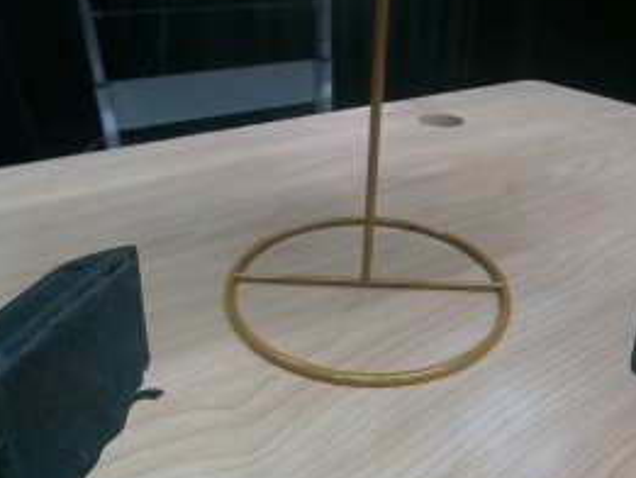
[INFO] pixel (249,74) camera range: 1.822 metres.
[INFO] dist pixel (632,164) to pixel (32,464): 0.523 metres.
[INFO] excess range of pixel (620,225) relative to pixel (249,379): 0.124 metres.
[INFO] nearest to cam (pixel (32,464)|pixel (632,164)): Pixel (32,464).
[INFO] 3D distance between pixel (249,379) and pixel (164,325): 0.063 metres.
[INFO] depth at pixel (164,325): 0.278 metres.
